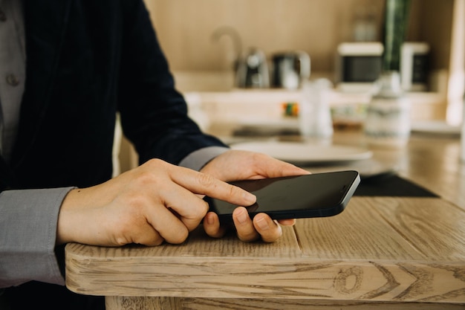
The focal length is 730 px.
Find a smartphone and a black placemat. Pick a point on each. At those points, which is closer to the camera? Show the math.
Smartphone: pixel (295, 195), depth ≈ 77.9 cm
Black placemat: pixel (391, 187), depth ≈ 100.0 cm
Comparison: 77.9 < 100.0
Answer: smartphone
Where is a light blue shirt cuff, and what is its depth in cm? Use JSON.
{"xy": [202, 157], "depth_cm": 98.6}
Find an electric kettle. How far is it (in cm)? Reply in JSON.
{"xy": [252, 70], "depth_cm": 363.3}
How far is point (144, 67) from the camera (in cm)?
122.6
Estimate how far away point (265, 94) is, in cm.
355.6
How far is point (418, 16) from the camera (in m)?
3.932
